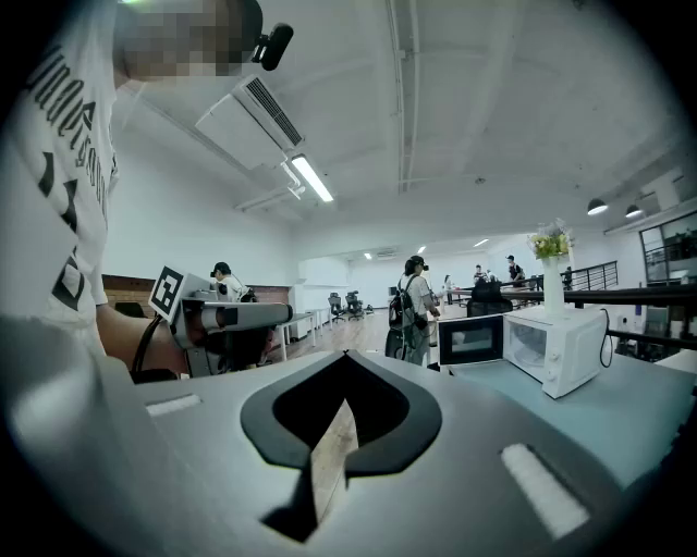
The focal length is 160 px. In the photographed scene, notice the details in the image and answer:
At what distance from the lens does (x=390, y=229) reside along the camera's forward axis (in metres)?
3.67

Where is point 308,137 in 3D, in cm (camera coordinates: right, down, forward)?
(-60.7, -202.8, 196.4)

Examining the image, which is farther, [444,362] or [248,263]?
[248,263]

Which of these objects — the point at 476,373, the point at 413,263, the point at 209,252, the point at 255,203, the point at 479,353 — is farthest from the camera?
the point at 255,203

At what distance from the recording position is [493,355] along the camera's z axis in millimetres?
630

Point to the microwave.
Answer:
(559, 345)

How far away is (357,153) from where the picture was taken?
2.42 meters

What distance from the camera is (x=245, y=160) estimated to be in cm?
149.2

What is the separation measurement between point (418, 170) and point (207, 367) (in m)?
3.83

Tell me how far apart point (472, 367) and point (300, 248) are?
431.4 cm

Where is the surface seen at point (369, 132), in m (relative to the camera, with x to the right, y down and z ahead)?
(0.290, -2.125, 1.975)

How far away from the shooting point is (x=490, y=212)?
113.04 inches

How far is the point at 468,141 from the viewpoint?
6.470ft

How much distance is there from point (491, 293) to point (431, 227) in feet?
8.73

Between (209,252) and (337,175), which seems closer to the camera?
(209,252)

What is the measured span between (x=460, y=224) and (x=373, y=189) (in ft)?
6.93

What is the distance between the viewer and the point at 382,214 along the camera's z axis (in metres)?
3.70

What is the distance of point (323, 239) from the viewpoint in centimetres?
412.9
